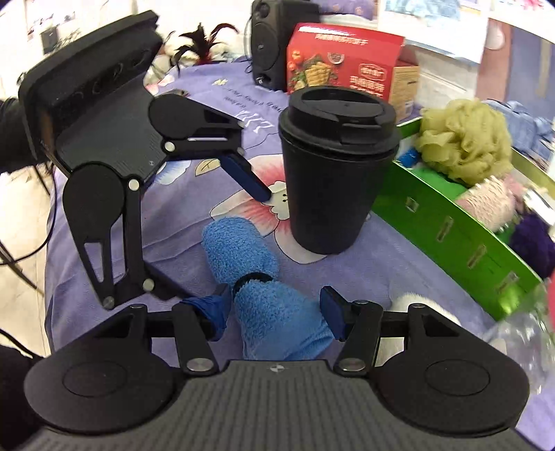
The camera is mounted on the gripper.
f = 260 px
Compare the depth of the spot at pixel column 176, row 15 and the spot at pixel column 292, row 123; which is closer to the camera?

The spot at pixel column 292, row 123.

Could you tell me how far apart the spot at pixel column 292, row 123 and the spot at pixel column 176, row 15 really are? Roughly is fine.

134 cm.

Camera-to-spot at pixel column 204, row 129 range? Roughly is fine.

18 cm.

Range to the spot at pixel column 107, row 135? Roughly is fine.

13 cm.

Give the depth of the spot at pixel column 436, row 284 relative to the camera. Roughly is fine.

19 cm.

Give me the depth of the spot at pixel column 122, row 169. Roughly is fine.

14 cm.

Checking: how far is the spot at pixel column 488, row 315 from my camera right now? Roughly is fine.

16 cm.

